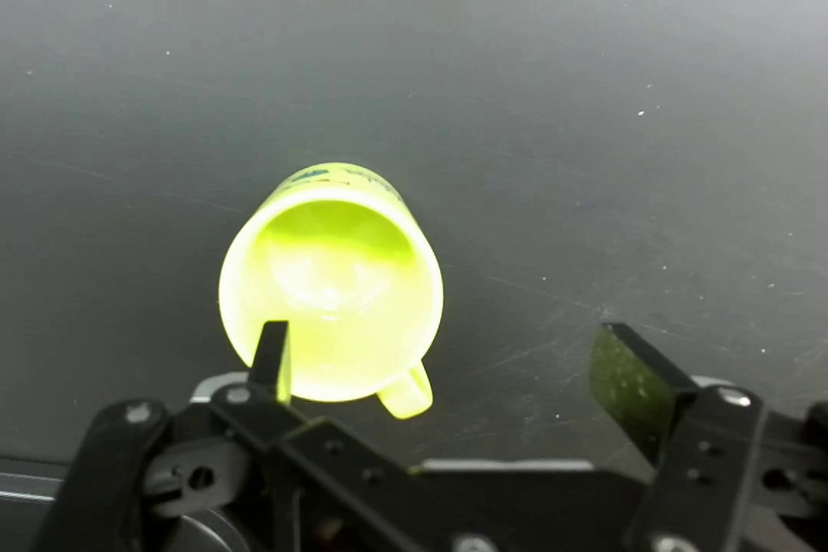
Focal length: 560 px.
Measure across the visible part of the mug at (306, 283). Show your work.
Real span ≈ 8.3 cm
Edges: (220, 275), (442, 298)
Span in the image = √((442 - 220)² + (298 - 275)²) = 223 px
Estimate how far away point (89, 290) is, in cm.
31.7
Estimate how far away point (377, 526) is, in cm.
7.5
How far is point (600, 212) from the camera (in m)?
0.300
